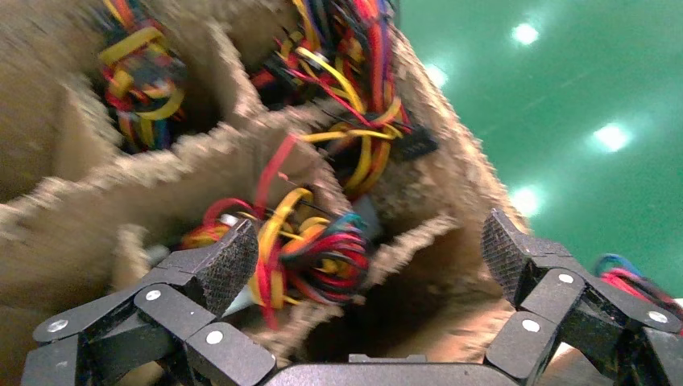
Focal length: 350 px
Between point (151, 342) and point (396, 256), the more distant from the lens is point (396, 256).
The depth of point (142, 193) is 7 in.
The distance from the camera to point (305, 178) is 8 in.
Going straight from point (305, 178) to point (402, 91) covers 3 in.
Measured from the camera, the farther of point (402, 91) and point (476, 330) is point (402, 91).
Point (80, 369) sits 3 in from the camera.
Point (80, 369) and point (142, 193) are 5 in apart.
